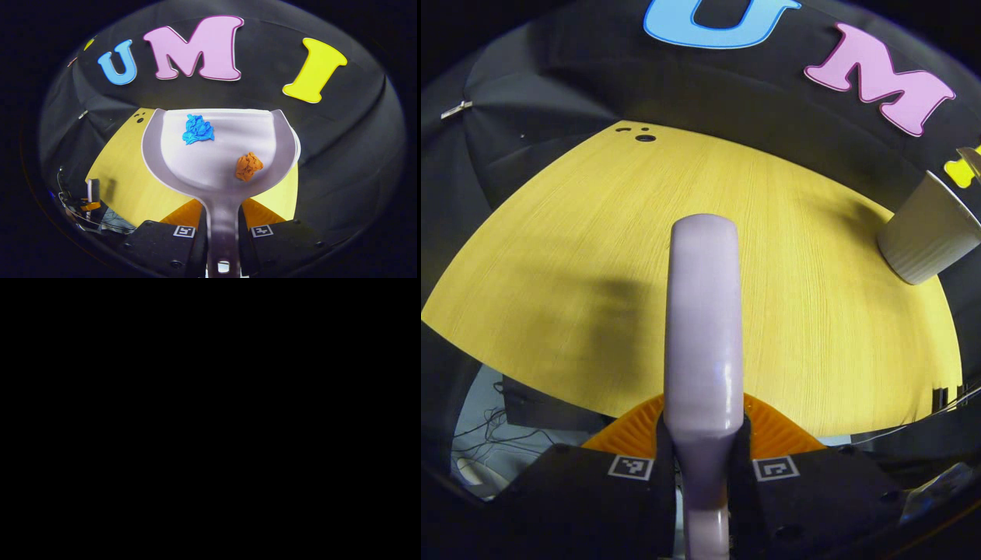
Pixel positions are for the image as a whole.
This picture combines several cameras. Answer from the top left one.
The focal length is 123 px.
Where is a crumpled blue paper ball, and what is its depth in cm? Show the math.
Pixel: (197, 129)
Opposite edges: (185, 129), (212, 126)
Apparent size = √((212 - 185)² + (129 - 126)²) = 27 px
Real size ≈ 3.9 cm
Depth = focal length × real size / apparent size = 123 × 3.9 / 27 = 17.8 cm
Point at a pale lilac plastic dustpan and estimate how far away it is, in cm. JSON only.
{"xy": [221, 162], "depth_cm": 15.5}
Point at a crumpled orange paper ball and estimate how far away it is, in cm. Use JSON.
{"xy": [248, 166], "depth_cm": 15.2}
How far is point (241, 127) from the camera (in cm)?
17.0
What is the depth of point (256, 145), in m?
0.162
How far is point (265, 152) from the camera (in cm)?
15.8
